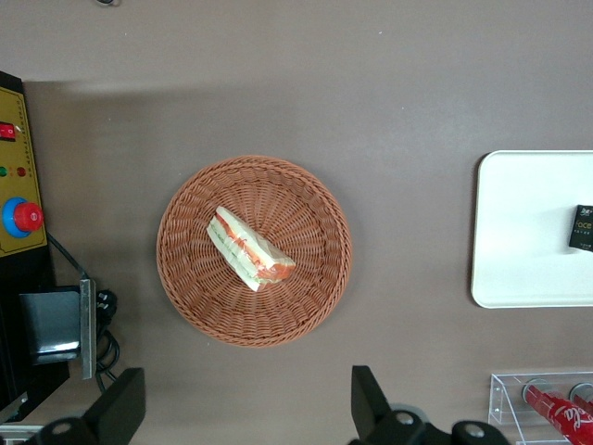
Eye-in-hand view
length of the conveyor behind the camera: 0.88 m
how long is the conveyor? The conveyor is 0.88 m long.
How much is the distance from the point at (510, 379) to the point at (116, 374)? Somewhere around 69.9 cm.
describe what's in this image A top-down view of a grey surface with a wrapped sandwich in a round woven basket, a white tray with a small black item on it, red cans in a clear holder, and a yellow control panel at the left edge.
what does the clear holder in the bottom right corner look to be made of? clear plastic, probably acrylic
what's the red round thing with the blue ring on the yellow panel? It's a red push button, likely an emergency stop.
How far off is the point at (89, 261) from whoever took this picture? Depth: 59.3 cm.
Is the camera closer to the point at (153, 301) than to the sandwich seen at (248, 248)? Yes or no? No.
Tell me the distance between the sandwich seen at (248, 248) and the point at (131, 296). Best guess: 25.7 cm.
